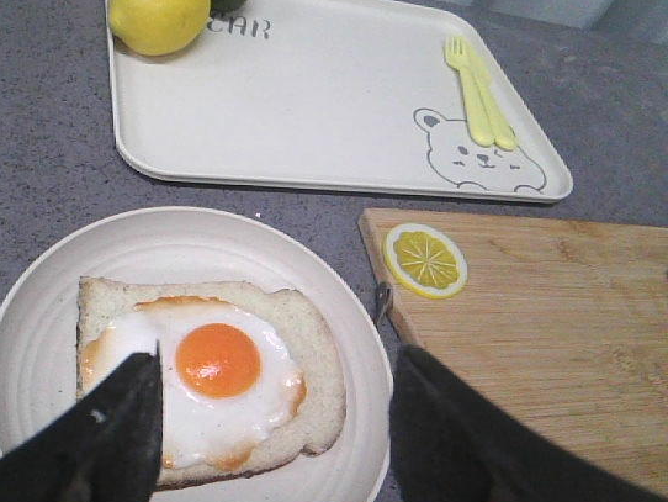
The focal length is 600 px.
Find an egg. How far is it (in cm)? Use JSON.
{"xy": [233, 381], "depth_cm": 29.1}
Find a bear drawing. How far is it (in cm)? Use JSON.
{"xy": [459, 159], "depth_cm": 49.5}
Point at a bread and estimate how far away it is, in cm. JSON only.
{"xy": [296, 320], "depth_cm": 33.1}
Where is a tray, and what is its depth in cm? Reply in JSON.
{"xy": [324, 88], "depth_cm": 50.3}
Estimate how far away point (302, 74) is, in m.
0.505
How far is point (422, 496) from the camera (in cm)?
9.9
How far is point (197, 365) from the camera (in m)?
0.290
